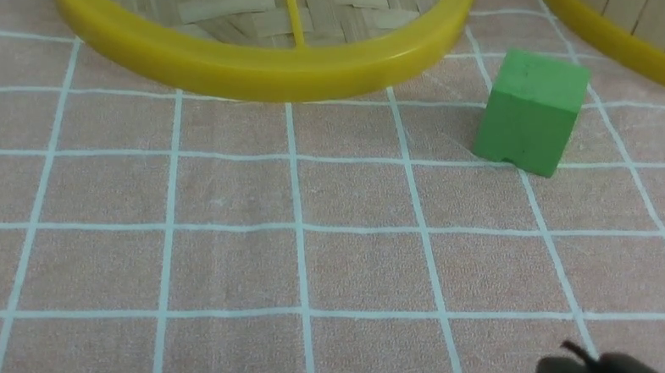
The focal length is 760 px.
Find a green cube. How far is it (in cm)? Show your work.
Position in the image: (531, 111)
Opposite edges: (514, 165), (550, 57)
Span in the image = sqrt((550 - 514)^2 + (165 - 57)^2) = 114 px
Physical span: about 4.7 cm
Distance from the camera = focal length * physical span / span in the image = 760 * 4.7 / 114 = 31.3 cm
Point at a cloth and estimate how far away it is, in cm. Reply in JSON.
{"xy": [217, 260], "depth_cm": 27.2}
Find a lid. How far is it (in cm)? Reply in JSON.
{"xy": [251, 63], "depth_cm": 32.9}
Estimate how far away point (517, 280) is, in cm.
27.9
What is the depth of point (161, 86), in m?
0.338
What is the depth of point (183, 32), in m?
0.338
